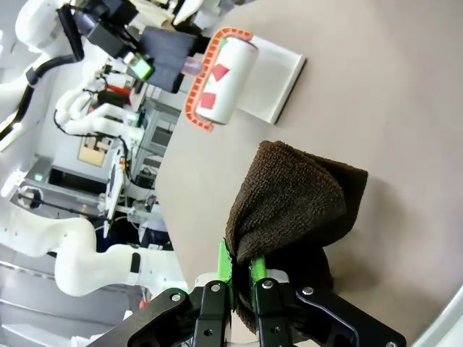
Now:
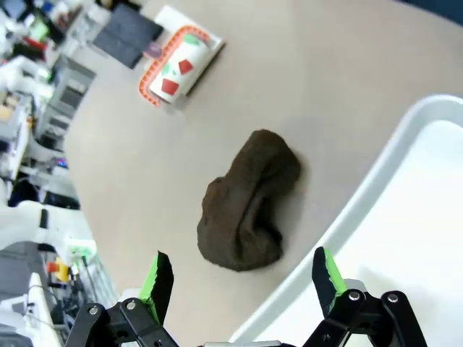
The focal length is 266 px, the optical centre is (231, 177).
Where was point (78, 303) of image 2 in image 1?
hidden
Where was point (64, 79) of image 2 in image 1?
[152, 120]
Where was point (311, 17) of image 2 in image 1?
[392, 13]
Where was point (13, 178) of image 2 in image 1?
[109, 217]
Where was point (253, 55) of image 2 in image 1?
[339, 69]
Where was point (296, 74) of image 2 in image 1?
[393, 83]
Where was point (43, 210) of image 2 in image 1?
[135, 254]
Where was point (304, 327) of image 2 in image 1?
out of view
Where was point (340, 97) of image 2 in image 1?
[450, 105]
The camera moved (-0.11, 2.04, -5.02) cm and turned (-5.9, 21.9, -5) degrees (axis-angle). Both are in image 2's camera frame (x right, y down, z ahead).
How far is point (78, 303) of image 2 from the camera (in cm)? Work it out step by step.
In image 1: hidden, so can't triangulate
Estimated depth ≈ 64.5 cm
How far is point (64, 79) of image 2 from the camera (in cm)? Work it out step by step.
In image 1: (152, 120)
Lens distortion: too large to triangulate
Estimated depth ≈ 159.2 cm
